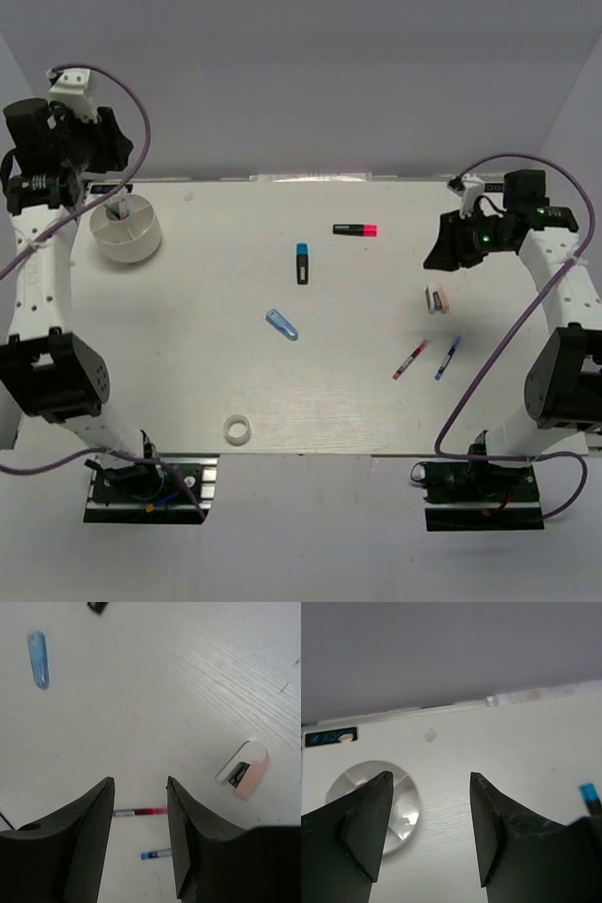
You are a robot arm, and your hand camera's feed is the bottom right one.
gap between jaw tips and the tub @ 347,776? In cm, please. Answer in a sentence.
From the fingertips, the distance to the tub @ 347,776 comes to 30.4 cm.
